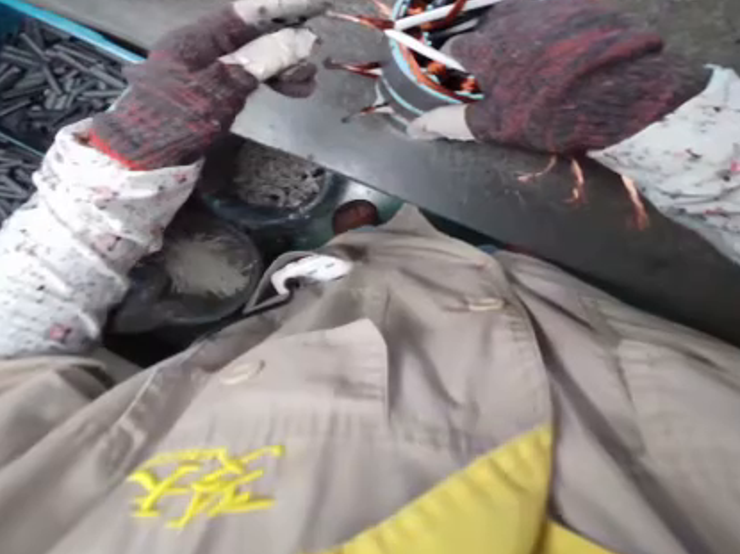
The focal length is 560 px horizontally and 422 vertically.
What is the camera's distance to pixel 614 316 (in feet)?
1.035

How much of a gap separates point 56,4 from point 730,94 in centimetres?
59.9

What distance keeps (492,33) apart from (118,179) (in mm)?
210

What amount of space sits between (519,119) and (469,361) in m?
0.145

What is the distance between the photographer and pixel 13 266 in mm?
278

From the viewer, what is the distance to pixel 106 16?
479mm

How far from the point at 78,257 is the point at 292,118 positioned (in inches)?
12.08

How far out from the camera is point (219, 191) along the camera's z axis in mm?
1101

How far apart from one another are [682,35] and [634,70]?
0.356 metres

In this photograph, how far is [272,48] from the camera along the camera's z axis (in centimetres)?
25.8

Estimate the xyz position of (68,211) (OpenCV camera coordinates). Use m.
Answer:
(-0.152, -0.041, 0.272)

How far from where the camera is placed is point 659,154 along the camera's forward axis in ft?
0.795

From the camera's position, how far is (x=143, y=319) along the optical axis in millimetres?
1102

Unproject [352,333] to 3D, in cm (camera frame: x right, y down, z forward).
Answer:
(-0.9, 3.0, 27.1)

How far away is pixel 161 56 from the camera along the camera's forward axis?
241 mm

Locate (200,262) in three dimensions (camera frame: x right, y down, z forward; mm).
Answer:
(-347, -40, 1169)

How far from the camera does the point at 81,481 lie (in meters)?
0.225

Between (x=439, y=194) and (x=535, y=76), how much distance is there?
0.962ft
